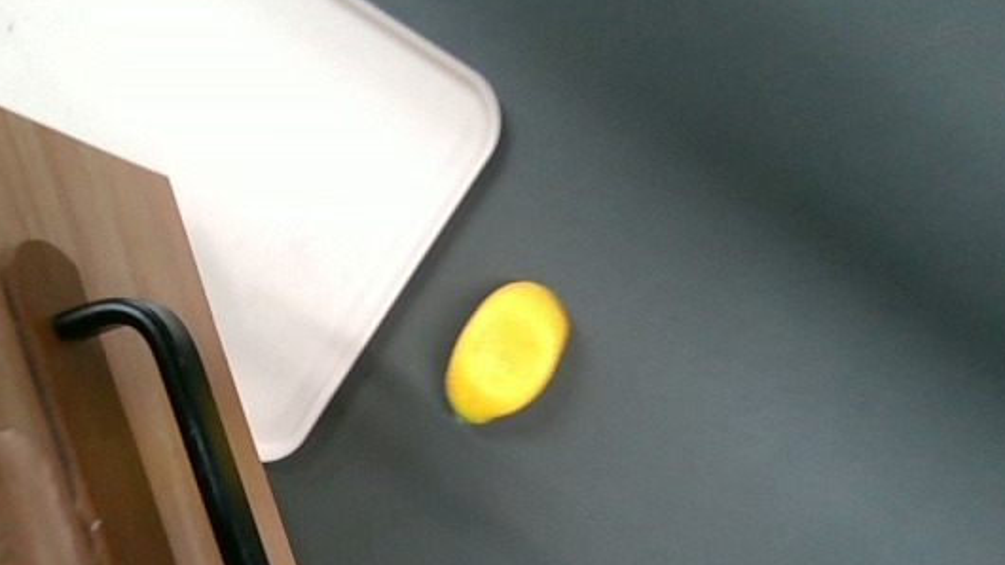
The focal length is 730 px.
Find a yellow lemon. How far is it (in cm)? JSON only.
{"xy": [509, 353], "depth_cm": 40.5}
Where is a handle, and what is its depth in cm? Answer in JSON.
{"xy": [224, 541], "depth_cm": 16.6}
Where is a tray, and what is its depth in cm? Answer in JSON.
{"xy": [253, 146], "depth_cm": 45.1}
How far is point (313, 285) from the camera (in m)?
0.45
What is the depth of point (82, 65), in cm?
46.3
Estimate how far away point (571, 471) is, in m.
0.44
